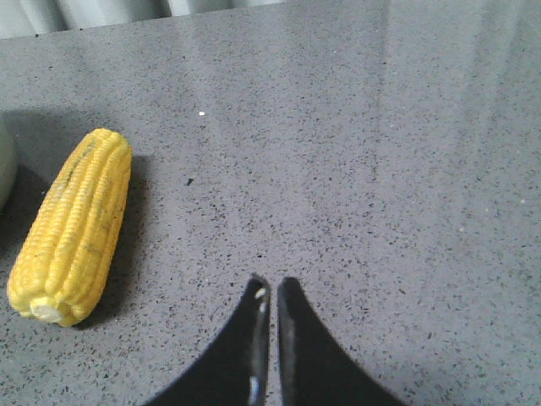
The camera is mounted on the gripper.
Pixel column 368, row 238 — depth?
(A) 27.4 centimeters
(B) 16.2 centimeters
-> (A)
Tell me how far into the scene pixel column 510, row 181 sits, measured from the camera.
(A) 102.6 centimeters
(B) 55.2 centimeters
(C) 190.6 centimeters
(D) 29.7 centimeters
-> (D)
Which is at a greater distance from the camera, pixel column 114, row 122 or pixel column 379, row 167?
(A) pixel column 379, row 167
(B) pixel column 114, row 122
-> (B)
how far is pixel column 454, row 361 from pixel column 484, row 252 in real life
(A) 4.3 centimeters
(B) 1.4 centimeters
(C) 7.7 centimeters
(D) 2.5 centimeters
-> (C)
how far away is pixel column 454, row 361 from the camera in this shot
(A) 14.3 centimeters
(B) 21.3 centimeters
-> (B)
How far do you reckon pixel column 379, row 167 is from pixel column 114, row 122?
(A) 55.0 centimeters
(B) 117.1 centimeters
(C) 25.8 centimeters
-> (C)
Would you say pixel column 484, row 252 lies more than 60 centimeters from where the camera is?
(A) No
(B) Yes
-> (A)
